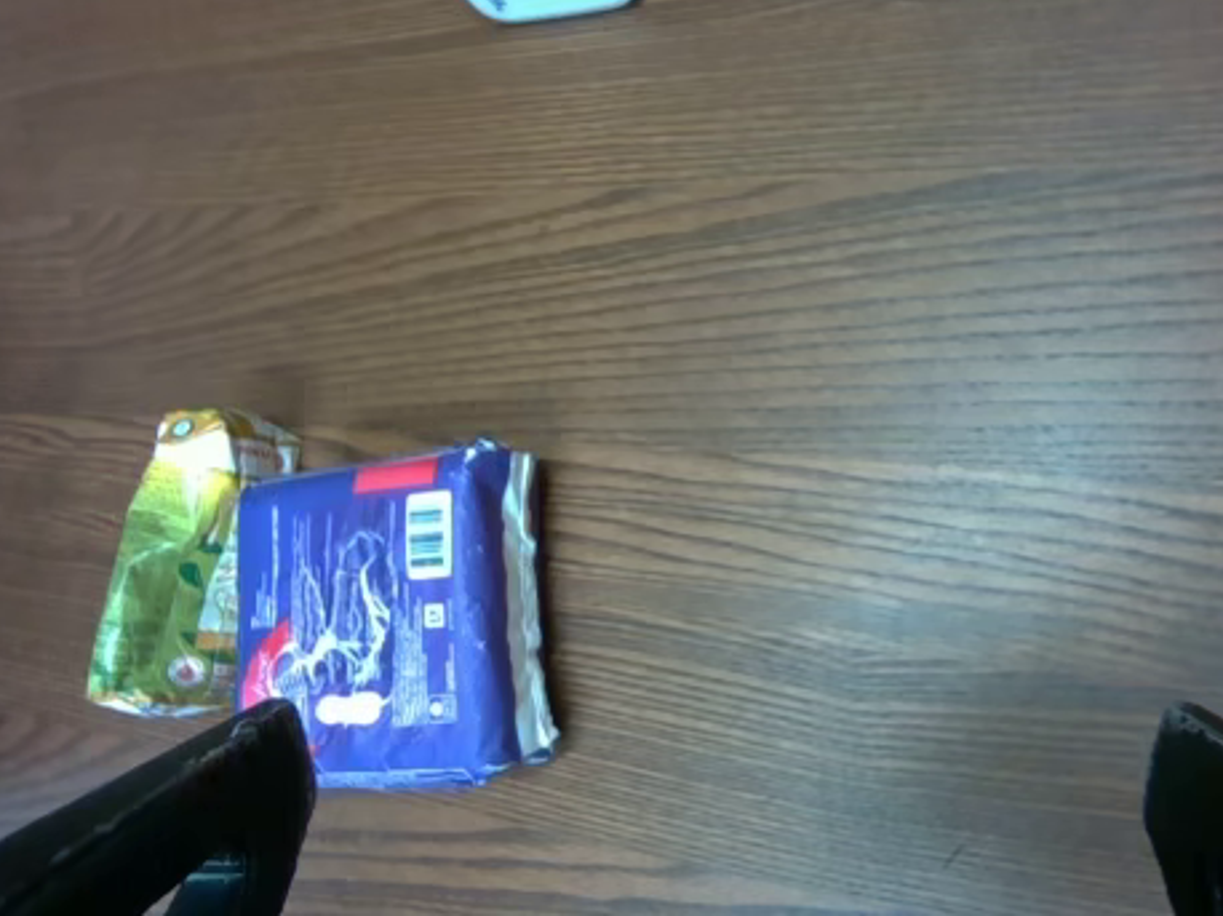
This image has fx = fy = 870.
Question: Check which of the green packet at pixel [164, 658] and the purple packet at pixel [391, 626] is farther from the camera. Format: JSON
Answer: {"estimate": "green packet"}

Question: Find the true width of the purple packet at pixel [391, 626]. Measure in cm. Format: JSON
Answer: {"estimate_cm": 12.4}

